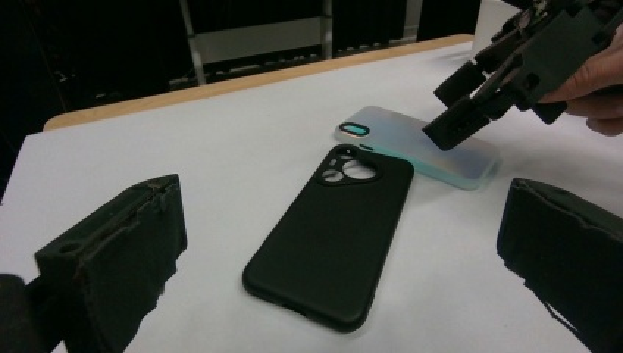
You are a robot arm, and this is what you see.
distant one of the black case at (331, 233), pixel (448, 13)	Pixel (448, 13)
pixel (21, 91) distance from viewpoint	108.9 centimeters
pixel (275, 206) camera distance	25.2 centimeters
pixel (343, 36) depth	238.1 centimeters
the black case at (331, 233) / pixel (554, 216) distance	15.1 centimeters
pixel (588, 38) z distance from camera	17.6 centimeters
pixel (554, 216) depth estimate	7.3 centimeters
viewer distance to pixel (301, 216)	22.8 centimeters
